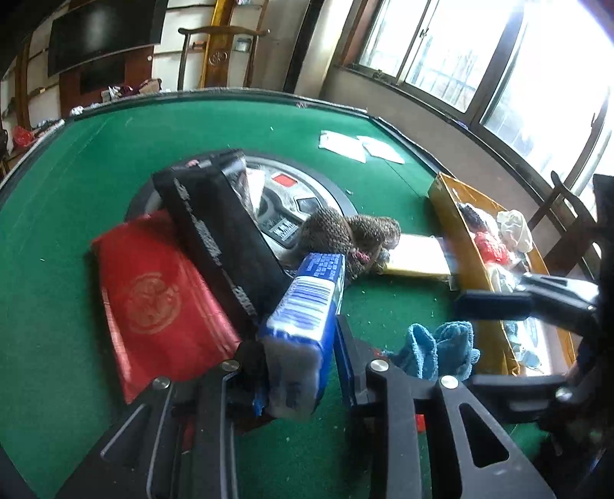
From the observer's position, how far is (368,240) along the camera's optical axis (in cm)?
16.2

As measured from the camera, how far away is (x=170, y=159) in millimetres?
230

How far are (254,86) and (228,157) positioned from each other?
91.22 inches

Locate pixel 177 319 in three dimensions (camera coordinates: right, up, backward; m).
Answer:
(-0.065, -0.030, -0.106)

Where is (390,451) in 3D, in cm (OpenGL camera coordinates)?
(2.1, -4.7, -4.2)

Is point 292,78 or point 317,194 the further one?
point 292,78

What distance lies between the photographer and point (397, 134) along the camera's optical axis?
0.531 metres

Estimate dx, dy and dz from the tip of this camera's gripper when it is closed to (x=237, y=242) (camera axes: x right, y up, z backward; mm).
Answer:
(-39, 46, -4)

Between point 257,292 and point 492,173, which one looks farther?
point 492,173

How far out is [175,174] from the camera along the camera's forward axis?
0.461 feet

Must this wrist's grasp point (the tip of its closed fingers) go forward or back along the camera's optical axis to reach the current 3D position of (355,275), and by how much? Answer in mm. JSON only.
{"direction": "forward", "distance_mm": 33}

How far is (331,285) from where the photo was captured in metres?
0.095

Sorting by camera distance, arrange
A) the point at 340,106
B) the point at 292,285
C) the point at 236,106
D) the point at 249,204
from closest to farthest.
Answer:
the point at 292,285 < the point at 249,204 < the point at 236,106 < the point at 340,106

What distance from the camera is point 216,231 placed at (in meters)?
0.133

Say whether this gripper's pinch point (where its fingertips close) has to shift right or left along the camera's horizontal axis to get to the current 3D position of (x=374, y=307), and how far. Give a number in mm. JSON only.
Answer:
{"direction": "right", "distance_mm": 54}

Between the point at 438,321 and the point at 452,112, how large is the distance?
1392 millimetres

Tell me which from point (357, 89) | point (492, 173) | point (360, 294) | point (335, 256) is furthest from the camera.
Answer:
point (357, 89)

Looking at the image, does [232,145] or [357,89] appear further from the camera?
[357,89]

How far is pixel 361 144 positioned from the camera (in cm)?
39.4

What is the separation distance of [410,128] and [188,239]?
147.4 centimetres

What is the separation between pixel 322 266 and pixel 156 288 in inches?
3.59

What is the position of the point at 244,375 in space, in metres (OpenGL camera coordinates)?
(-0.021, -0.040, -0.074)

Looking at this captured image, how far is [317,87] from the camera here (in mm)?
1644

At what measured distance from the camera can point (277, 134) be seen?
337mm

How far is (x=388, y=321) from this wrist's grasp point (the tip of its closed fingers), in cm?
7.6

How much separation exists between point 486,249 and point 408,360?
0.212 m

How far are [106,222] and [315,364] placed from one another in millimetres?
209
